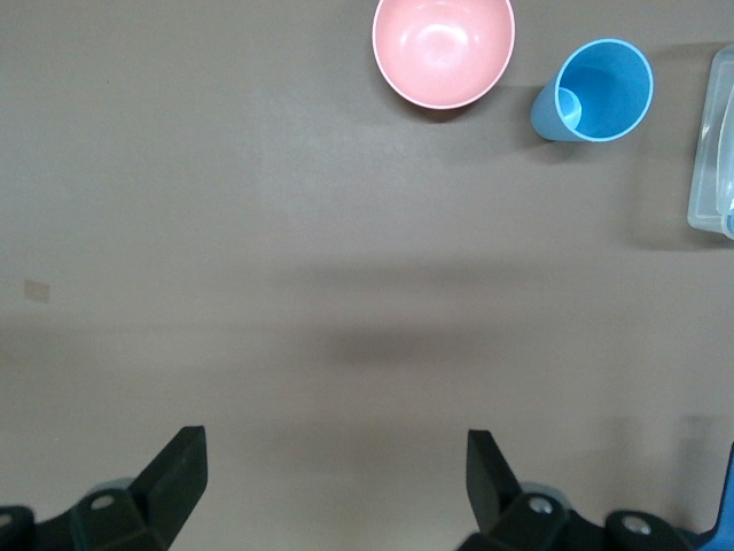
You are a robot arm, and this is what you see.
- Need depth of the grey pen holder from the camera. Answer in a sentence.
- No grey pen holder in view, so I can't say.
- does the pink bowl sit further than 0.7m away from the lens
- no
